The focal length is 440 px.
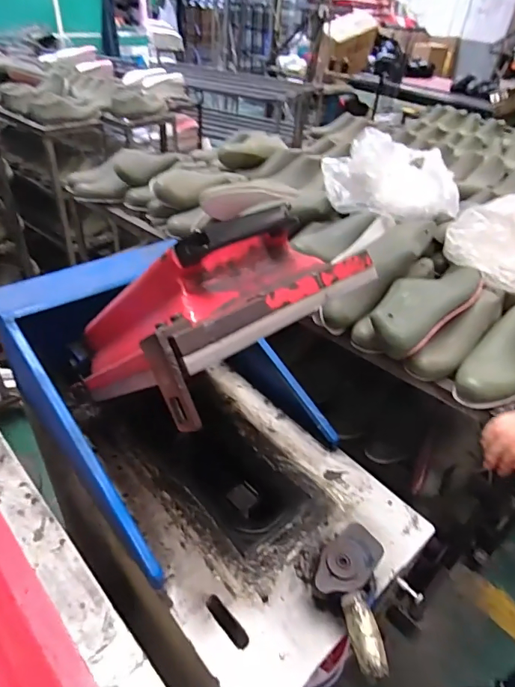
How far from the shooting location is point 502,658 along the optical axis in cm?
140.9

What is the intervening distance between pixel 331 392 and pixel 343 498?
0.364 m

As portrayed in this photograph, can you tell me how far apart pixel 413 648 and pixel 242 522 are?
0.923 meters

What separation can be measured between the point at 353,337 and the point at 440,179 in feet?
1.150

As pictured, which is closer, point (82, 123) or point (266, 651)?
point (266, 651)

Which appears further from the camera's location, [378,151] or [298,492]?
[378,151]

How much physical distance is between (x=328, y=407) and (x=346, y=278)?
2.024ft

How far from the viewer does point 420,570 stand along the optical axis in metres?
1.329

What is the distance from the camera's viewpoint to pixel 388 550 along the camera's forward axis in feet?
2.251

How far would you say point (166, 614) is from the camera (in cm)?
60.4

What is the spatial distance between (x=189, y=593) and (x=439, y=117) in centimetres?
217.7

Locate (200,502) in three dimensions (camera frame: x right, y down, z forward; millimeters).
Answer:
(-93, 262, 729)

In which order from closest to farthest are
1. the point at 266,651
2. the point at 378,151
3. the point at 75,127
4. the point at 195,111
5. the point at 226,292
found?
the point at 226,292 < the point at 266,651 < the point at 378,151 < the point at 75,127 < the point at 195,111

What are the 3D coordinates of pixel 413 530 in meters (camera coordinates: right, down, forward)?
(0.255, 0.307, 0.724)

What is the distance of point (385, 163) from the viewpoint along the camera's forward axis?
85.2 cm

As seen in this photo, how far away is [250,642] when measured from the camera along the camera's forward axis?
0.579 metres

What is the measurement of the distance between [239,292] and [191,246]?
0.240 feet

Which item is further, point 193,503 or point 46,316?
point 46,316

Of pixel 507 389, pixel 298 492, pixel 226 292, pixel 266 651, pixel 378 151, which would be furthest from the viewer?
pixel 378 151

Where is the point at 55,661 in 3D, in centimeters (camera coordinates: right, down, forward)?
(-23.3, 36.9, 51.2)

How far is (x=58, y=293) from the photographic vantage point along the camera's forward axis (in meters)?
0.809

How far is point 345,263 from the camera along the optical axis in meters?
0.522

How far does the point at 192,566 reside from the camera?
0.649m
